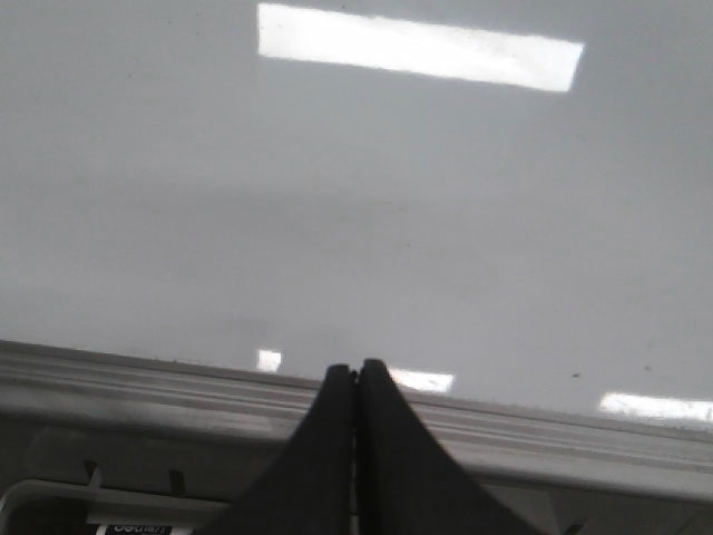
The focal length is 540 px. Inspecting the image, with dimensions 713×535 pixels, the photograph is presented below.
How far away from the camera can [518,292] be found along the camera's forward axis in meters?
0.184

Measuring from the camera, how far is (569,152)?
7.39 inches

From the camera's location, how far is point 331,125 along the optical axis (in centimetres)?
17.8

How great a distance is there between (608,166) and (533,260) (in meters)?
0.042

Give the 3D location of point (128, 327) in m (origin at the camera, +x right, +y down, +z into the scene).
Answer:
(-0.072, 0.022, 0.170)

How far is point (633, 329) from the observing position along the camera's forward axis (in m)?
0.190

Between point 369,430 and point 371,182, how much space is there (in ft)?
0.352

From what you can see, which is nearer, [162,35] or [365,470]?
[365,470]

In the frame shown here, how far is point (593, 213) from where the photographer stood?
0.189 meters

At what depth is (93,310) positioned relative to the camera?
0.556 feet

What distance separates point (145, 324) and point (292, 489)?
0.382 feet

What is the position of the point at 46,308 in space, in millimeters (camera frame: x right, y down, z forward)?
(-96, 16, 167)

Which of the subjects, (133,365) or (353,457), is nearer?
(353,457)

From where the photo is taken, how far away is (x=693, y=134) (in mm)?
189

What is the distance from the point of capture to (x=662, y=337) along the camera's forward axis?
19.1cm

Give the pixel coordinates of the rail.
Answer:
(135, 385)

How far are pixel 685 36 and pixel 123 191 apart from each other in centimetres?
18.9

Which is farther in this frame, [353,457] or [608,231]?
[608,231]
